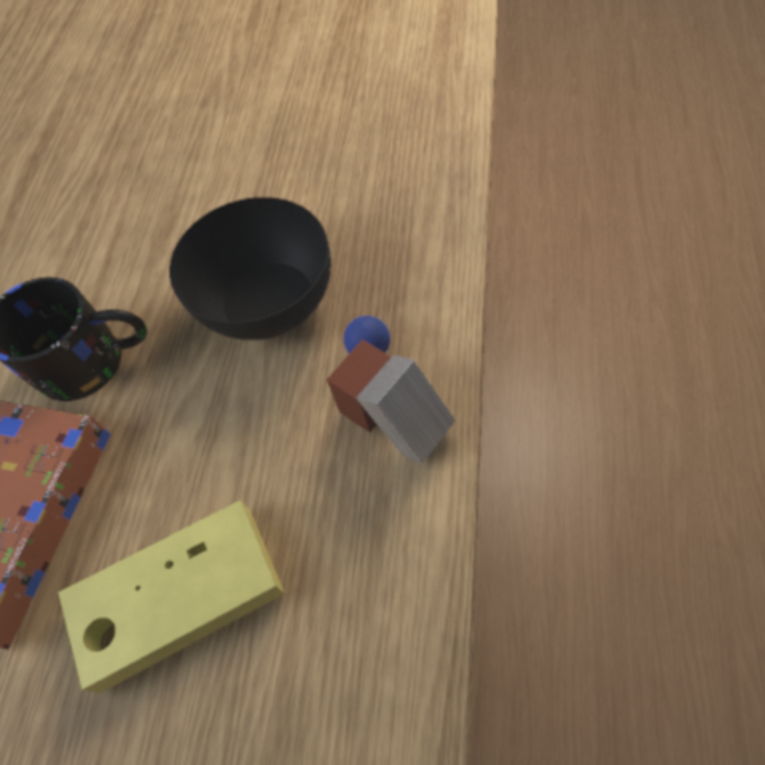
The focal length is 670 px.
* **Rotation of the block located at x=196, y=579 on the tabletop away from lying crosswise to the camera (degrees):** 26°
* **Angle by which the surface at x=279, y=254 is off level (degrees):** 47°
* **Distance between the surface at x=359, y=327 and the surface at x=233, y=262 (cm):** 16.2 cm
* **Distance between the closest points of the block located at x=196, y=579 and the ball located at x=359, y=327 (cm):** 14.8 cm
